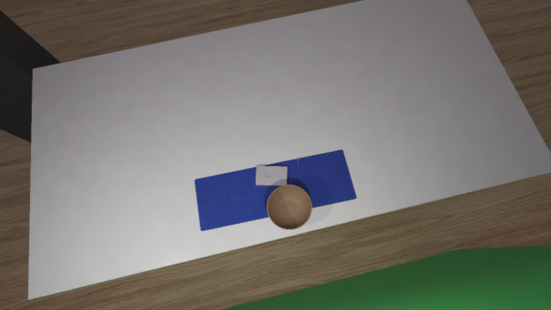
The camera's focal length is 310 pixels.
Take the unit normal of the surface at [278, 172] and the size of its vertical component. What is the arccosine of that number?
1 deg

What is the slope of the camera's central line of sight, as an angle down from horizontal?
72 deg

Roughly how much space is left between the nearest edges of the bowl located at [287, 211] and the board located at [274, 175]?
1.1 inches

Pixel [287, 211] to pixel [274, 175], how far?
5.7 inches

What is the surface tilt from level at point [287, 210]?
0 deg

